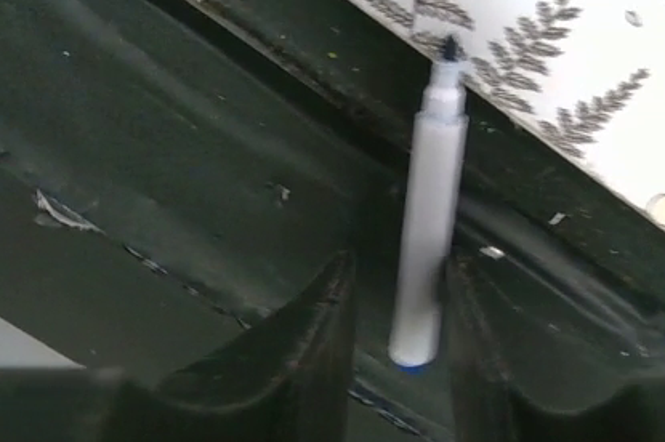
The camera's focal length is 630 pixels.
Let's figure out how wide the thin white pen near (441,122) is. (Unit: cm)

1.0

Work out how far the thin white pen near (441,122) is from the camera's viewpoint. (Unit: cm)

12.2

